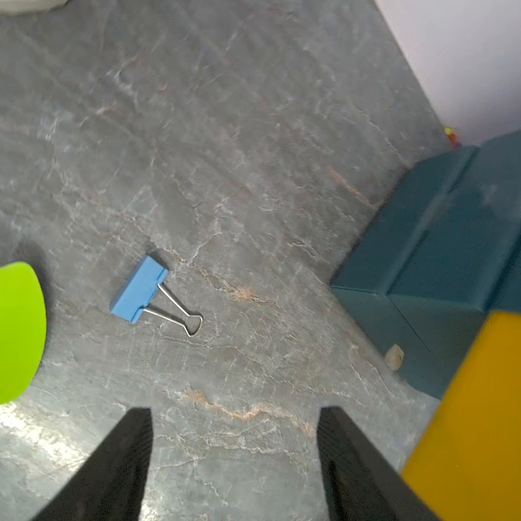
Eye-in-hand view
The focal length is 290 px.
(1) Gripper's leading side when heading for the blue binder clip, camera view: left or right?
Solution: Left
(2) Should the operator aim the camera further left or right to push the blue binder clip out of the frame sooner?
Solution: Right
